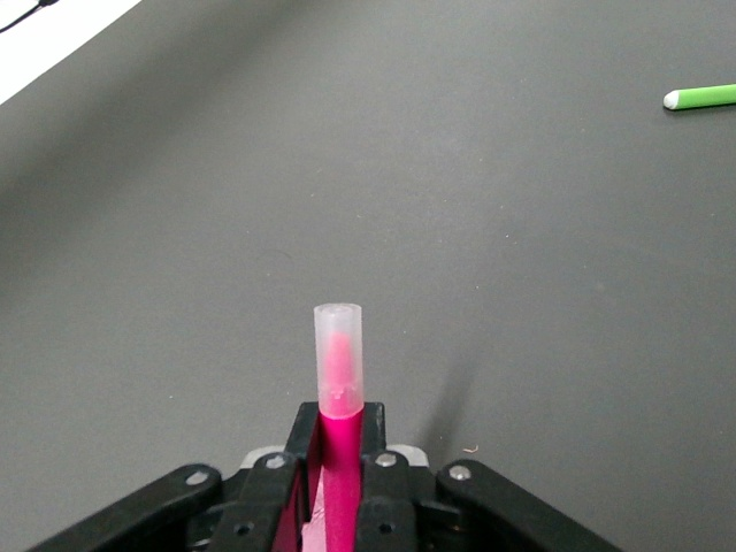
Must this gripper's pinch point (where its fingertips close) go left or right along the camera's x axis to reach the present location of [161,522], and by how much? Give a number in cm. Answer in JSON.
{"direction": "left", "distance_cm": 3.5}

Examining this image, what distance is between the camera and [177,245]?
0.346m

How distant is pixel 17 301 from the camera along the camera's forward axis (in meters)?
0.328

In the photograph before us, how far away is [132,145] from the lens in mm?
411

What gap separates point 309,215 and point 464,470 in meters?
0.271

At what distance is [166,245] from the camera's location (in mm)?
347

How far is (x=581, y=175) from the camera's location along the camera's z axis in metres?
0.358

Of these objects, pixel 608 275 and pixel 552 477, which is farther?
pixel 608 275

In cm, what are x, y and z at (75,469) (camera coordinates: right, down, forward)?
(-17.6, 11.2, 26.2)

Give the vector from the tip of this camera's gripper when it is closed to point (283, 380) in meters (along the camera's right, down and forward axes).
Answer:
(-0.046, 0.001, 0.120)

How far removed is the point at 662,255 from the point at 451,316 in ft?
0.525

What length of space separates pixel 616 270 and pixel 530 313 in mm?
73

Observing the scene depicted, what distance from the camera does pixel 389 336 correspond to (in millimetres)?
295

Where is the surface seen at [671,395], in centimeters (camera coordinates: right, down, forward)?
(17.9, 6.8, 26.4)

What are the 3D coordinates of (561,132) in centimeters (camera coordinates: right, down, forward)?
(16.5, -12.9, 38.5)

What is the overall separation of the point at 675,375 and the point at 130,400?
0.341 meters

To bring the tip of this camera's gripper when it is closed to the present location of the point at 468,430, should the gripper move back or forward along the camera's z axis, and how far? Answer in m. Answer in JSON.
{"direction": "forward", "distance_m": 0.097}

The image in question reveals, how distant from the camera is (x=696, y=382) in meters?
0.267

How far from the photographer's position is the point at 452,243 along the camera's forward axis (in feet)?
1.087

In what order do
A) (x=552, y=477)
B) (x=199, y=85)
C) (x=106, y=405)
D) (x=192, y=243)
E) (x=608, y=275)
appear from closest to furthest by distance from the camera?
1. (x=552, y=477)
2. (x=106, y=405)
3. (x=608, y=275)
4. (x=192, y=243)
5. (x=199, y=85)

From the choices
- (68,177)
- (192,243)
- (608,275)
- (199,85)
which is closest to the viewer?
(608,275)

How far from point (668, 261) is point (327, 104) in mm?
316

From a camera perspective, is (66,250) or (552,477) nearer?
(552,477)

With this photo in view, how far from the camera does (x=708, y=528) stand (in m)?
0.228

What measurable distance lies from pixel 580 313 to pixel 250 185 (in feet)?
0.896

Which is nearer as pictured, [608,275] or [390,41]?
[608,275]

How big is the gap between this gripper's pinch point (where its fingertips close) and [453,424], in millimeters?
118
